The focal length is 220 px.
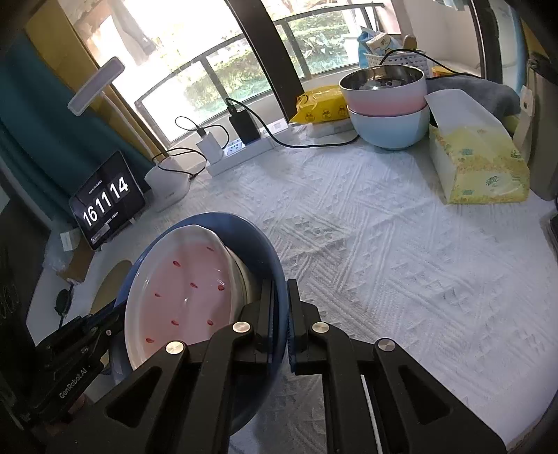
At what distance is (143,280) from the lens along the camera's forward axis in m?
0.154

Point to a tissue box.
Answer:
[478, 157]

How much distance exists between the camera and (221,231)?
0.521ft

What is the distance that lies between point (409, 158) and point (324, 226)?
15.2 cm

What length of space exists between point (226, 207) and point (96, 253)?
48.9 cm

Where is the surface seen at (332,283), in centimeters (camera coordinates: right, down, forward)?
(5.1, 5.0, 18.7)

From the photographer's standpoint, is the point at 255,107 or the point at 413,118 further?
the point at 255,107

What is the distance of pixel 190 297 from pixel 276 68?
0.506m

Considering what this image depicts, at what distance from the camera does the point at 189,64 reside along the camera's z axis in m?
1.340

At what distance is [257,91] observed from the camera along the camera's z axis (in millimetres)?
1670

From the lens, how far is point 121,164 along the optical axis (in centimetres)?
42.4

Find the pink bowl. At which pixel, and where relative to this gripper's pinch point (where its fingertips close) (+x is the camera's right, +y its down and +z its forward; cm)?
(181,283), offset (-8.2, 1.1, 3.8)

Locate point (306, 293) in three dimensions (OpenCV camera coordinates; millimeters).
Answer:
(28, 61, 192)

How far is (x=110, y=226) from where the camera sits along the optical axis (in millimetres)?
451

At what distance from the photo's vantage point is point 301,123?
0.346m

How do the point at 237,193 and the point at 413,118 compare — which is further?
the point at 237,193

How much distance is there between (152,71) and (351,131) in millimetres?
1994

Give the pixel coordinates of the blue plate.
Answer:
(251, 238)

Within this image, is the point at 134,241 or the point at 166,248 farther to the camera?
the point at 134,241

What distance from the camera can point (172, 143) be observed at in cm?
191.3
